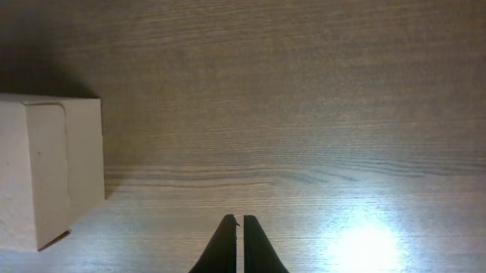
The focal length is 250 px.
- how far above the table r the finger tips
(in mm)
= 202
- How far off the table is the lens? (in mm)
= 289
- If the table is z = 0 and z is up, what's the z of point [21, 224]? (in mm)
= 103
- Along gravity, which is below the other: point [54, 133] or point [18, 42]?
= point [18, 42]
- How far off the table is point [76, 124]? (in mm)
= 49
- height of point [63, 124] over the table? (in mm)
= 66
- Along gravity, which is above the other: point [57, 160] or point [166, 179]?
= point [57, 160]
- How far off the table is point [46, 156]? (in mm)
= 87
